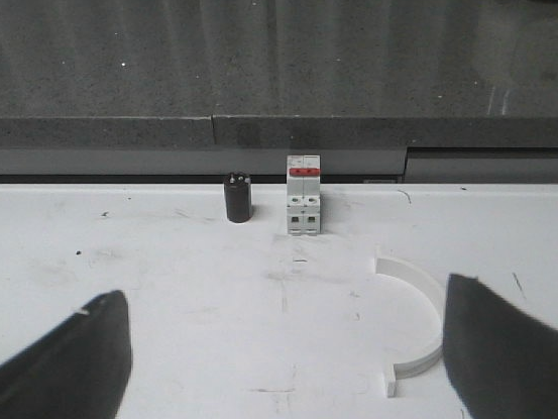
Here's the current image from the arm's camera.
Prompt: quick q: pixel <245, 346> under 90 cm from the cam? (Y/N)
Response: Y.

Prompt: Would you say pixel <375, 399> or pixel <7, 144> is farther from the camera?
Response: Pixel <7, 144>.

Prompt: Out of pixel <14, 63> and pixel <229, 13>, which is closer in?
Response: Pixel <14, 63>.

Prompt: please estimate depth for pixel <142, 44>
Response: 73.3 cm.

Prompt: Guess how far pixel <468, 88> is from the lens.
Response: 58.9 cm.

Prompt: Measure the straight-line distance from pixel <229, 13> to pixel <7, 144>.
Response: 42.8 cm.

